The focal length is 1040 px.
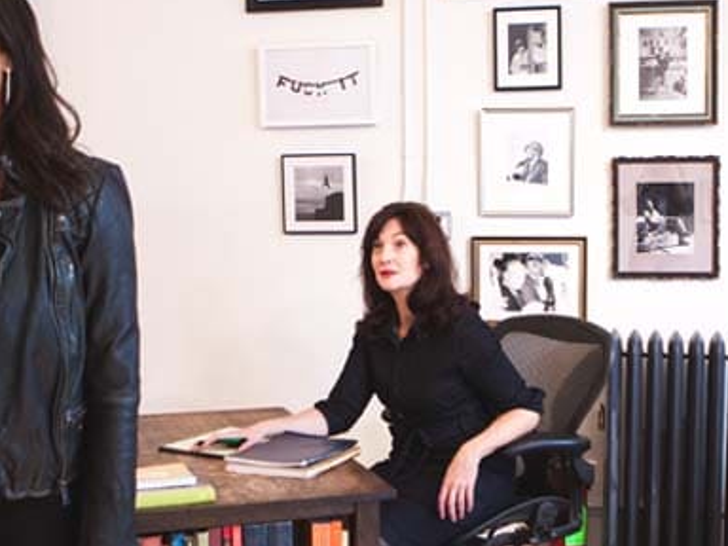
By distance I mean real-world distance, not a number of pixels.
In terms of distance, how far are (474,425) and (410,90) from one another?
1.26m

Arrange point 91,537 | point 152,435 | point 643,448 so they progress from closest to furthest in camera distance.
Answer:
point 91,537, point 152,435, point 643,448

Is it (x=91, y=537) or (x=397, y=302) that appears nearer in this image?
(x=91, y=537)

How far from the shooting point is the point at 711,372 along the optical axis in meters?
3.12

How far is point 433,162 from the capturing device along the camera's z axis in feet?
11.0

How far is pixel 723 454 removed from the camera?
310cm

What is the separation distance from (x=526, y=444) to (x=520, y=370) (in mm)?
429

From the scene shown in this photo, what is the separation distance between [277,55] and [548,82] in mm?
864

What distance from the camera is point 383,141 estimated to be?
3.35 m

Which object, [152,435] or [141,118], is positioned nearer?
[152,435]

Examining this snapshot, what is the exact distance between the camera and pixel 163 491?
1884 mm

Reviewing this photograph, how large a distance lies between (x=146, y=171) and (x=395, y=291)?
121cm

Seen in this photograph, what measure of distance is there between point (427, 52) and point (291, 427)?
1.43 m

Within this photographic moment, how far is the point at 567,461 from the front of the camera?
257 centimetres

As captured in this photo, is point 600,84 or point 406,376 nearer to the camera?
point 406,376

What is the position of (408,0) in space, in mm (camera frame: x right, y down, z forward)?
(140, -863, 3316)

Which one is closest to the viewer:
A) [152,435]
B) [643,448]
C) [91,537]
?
[91,537]

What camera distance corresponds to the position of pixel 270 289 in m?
3.41

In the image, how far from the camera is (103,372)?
54.1 inches

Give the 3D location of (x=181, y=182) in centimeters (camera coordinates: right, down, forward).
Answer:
(-60, -30, 342)

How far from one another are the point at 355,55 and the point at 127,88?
0.76 m

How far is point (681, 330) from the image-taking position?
330 centimetres

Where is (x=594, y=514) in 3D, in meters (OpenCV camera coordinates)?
(0.73, 0.77, 3.36)
